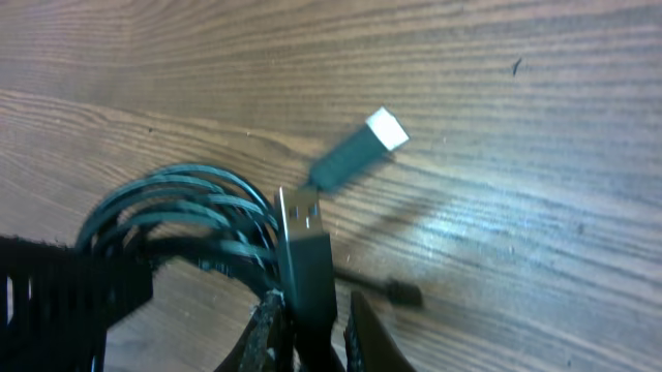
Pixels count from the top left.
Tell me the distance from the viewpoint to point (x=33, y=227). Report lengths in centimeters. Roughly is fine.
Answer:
31 cm
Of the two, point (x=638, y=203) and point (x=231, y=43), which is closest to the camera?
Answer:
point (x=638, y=203)
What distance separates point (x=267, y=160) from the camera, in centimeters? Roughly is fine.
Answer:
23 cm
